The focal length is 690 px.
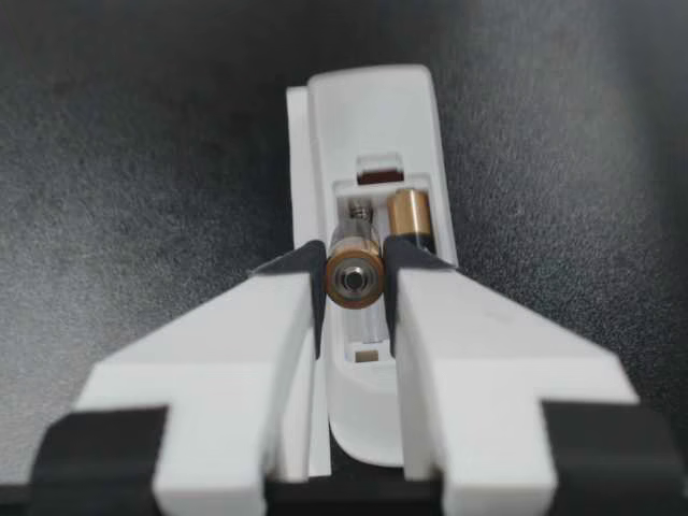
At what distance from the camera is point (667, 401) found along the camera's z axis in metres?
0.216

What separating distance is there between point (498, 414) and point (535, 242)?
0.188m

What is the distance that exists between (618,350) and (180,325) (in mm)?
181

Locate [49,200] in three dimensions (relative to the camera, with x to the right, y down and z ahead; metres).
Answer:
(-0.109, -0.025, 0.257)

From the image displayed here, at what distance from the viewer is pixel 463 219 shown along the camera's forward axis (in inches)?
9.65

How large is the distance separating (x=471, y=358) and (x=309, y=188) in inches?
7.41

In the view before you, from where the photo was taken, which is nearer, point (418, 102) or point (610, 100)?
point (418, 102)

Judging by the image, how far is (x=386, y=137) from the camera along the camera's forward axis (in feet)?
0.759

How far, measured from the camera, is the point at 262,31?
28.5 cm

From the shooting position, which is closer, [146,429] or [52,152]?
[146,429]

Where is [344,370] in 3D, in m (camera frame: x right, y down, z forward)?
(0.001, 0.030, 0.202)

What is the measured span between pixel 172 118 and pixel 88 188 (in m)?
0.042

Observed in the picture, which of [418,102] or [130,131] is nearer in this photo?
[418,102]

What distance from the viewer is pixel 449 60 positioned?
27.4cm

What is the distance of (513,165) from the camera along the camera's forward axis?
25.3 cm

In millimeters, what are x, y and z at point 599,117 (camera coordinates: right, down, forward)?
(98, -57, 260)

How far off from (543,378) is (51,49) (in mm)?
282

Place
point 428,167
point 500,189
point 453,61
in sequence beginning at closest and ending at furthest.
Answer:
point 428,167, point 500,189, point 453,61

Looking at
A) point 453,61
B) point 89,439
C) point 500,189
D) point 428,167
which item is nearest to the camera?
point 89,439

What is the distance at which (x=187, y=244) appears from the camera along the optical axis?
0.811 feet

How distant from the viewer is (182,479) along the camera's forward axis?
5.6cm

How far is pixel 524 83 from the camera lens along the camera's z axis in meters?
0.268

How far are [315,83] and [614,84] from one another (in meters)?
0.117
